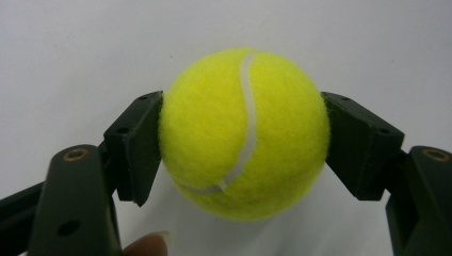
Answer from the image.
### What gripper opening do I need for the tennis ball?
The width of the tennis ball is 68 mm.

